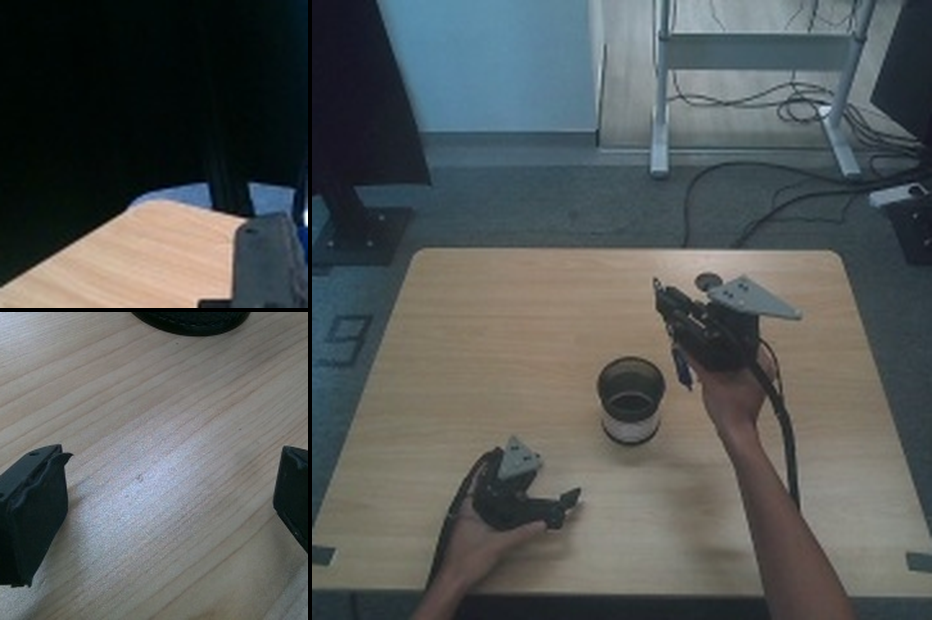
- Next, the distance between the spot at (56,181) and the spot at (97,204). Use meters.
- Around 0.13 meters.
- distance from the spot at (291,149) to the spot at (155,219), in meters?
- Around 1.05 meters.
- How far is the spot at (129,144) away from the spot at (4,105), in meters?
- Around 0.33 meters.
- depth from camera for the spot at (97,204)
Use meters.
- Around 1.50 meters.
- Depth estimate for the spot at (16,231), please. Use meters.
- Around 1.36 meters.
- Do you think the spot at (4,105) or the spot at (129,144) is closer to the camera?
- The spot at (4,105).
